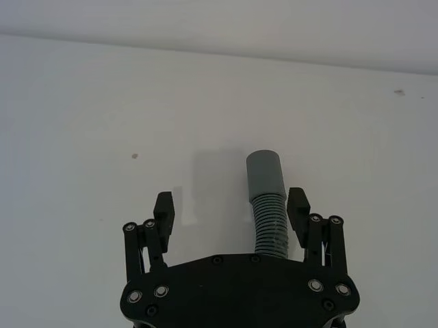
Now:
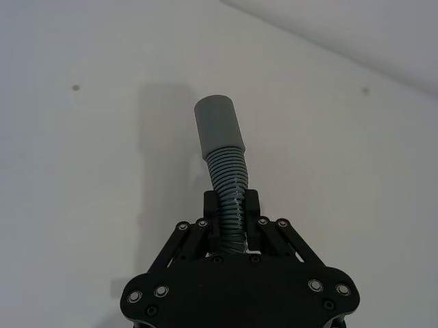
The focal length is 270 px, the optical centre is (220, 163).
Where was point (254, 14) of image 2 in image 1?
[264, 62]
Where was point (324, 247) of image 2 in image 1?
[395, 257]
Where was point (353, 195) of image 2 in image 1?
[410, 197]
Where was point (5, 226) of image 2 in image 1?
[89, 287]
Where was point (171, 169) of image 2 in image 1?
[221, 209]
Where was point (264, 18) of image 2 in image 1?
[273, 62]
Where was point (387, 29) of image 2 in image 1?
[391, 37]
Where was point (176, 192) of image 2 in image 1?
[229, 230]
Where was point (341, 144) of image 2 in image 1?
[381, 150]
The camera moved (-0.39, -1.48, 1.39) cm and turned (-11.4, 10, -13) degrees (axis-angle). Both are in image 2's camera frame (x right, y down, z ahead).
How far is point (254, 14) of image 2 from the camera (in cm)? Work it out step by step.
In image 1: (264, 62)
Lens distortion: small
Corrected for the turn = (264, 62) rotated by (11.4, -10, 13) degrees = (248, 7)
Parallax in y = 7 - 14 = -7 px, too small to triangulate
Estimated depth ≈ 26.5 cm
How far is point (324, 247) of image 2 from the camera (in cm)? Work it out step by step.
In image 1: (395, 257)
Lens distortion: small
Corrected for the turn = (395, 257) rotated by (11.4, -10, 13) degrees = (311, 222)
Parallax in y = 222 - 247 = -25 px
Pixels from centre = 222 - 163 = 59 px
Depth = (focal length × move down - pixels from centre × move ahead) / parallax = (270 × (-1.48) - 59 × 1.39) / (-25) = (-399.6 - 82.01) / (-25) = -481.61 / (-25) = 19.3 cm
